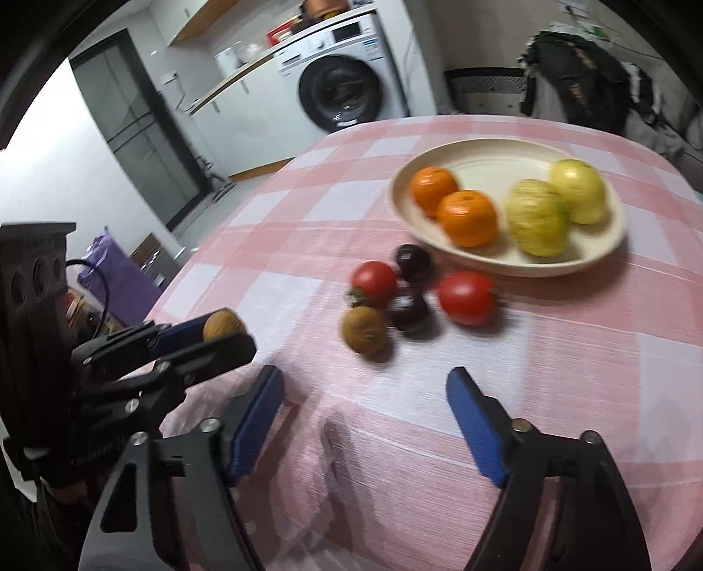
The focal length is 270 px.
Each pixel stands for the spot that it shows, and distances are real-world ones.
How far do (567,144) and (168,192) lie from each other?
2460 mm

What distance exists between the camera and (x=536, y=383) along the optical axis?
0.110 m

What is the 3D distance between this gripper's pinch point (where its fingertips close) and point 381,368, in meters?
0.017

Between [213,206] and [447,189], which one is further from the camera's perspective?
[213,206]

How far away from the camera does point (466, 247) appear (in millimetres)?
166

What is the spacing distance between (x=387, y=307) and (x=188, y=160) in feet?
8.132

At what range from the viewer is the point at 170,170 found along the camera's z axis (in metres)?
1.600

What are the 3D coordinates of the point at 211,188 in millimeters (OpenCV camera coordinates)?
(-1344, -1015, 1939)

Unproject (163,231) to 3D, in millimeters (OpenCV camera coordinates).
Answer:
(-1153, -414, 1188)

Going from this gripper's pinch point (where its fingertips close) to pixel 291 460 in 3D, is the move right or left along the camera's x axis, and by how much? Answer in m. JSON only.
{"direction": "left", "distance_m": 0.041}

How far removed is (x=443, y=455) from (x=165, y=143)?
100.76 inches

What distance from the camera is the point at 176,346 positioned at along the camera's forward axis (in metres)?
0.132

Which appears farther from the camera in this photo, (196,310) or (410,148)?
(410,148)

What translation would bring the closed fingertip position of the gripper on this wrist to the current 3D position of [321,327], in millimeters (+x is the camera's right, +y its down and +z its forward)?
(-29, -20, 46)

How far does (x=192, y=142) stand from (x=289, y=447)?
2.465 metres

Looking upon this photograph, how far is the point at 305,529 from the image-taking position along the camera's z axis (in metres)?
0.097

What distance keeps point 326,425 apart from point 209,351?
72 millimetres

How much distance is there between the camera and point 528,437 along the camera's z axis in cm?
6.4

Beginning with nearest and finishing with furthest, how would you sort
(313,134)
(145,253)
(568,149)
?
1. (568,149)
2. (145,253)
3. (313,134)

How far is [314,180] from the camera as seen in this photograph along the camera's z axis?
0.337 m

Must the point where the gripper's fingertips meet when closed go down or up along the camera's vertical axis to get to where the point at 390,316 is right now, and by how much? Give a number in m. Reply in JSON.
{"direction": "up", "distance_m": 0.029}

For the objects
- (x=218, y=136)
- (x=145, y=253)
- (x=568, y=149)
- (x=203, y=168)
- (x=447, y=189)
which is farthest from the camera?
(x=203, y=168)

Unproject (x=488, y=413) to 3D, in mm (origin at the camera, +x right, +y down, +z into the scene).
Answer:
(40, 36, 76)

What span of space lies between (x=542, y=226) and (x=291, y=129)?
5.667 feet

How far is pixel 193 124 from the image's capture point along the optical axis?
1.525 metres

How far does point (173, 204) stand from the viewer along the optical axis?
5.647 ft

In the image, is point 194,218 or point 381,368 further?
point 194,218
